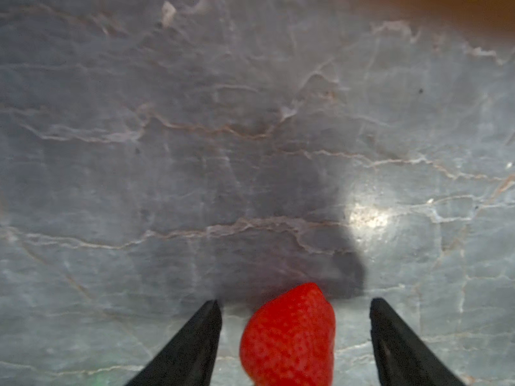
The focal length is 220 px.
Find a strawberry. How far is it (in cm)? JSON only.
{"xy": [287, 338], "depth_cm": 8.0}
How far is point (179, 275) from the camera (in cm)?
9.4
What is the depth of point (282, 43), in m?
0.069
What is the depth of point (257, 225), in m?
0.089
